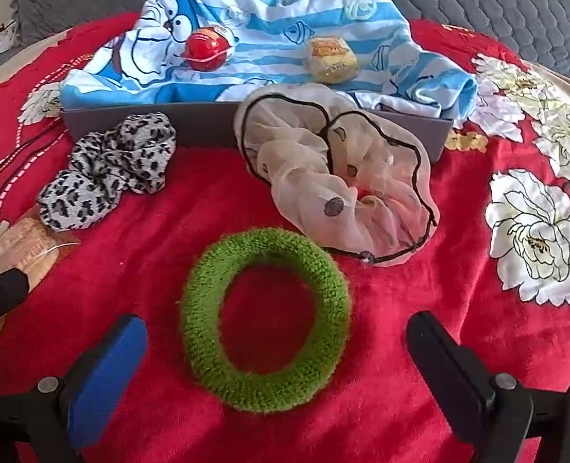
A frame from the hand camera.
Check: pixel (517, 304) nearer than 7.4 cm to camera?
nope
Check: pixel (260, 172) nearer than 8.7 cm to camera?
nope
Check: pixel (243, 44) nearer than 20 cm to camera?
nope
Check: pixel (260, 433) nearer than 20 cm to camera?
yep
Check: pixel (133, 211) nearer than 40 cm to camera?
yep
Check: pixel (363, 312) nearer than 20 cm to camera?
yep
